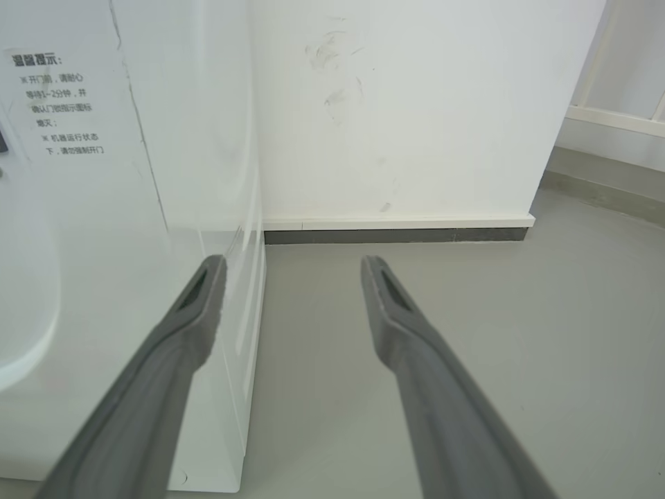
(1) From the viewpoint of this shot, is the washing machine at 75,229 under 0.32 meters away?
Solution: Yes
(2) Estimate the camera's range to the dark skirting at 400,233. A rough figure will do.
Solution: That's 92 centimeters.
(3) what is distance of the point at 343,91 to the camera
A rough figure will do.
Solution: Roughly 72 centimeters.
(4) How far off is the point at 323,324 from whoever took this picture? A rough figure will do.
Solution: About 70 centimeters.
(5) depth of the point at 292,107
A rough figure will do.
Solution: 73 centimeters or so.
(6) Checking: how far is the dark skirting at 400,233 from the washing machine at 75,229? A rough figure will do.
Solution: Looks like 81 centimeters.
